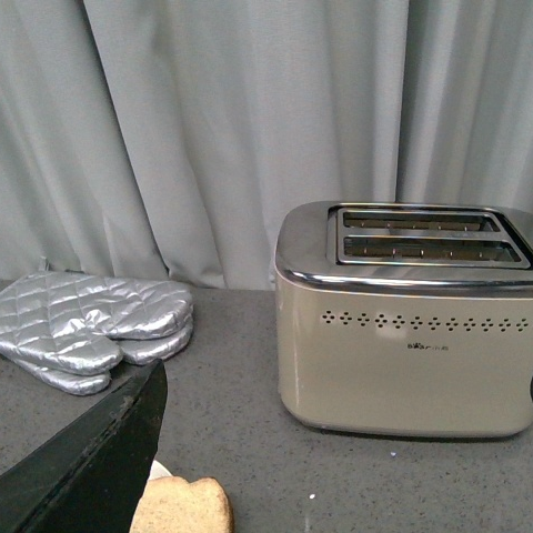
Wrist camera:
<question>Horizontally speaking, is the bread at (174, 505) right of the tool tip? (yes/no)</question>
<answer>no</answer>
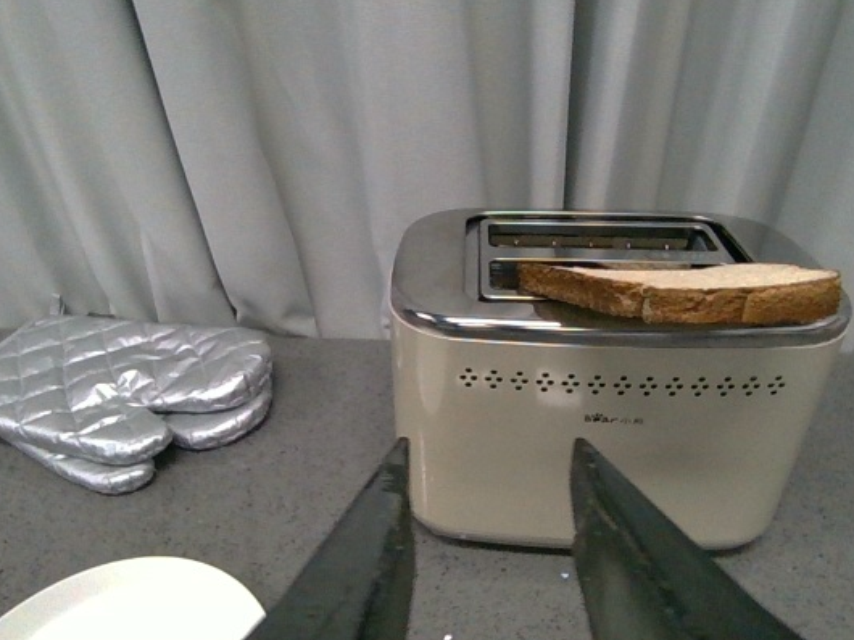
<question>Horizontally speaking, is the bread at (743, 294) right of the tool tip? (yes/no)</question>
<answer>yes</answer>
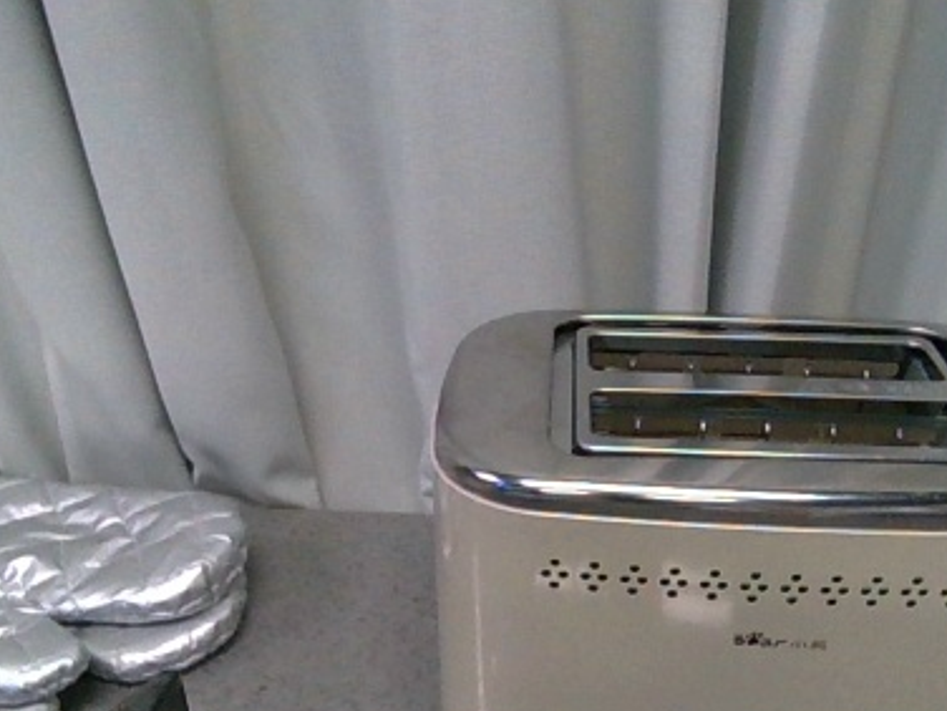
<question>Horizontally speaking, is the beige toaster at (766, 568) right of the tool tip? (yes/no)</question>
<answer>yes</answer>
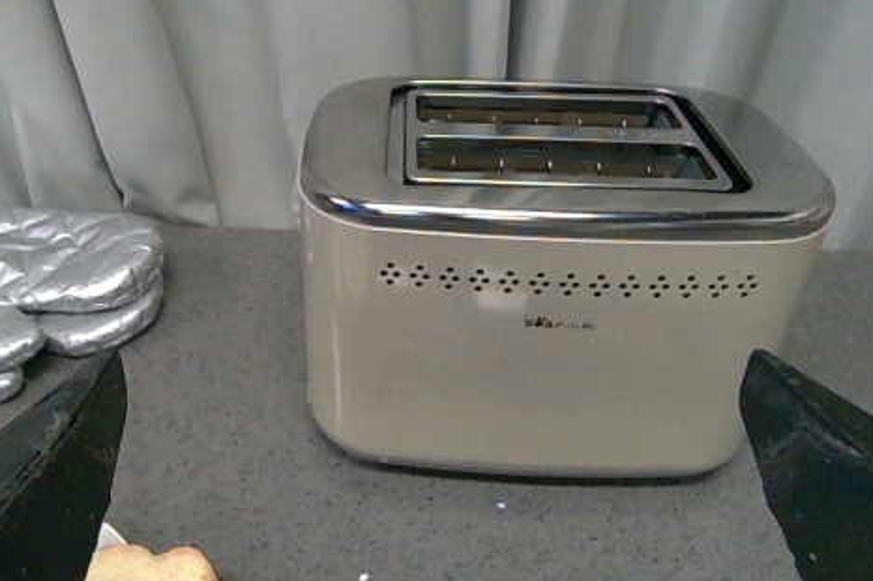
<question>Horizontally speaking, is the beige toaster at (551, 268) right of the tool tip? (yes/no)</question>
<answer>yes</answer>
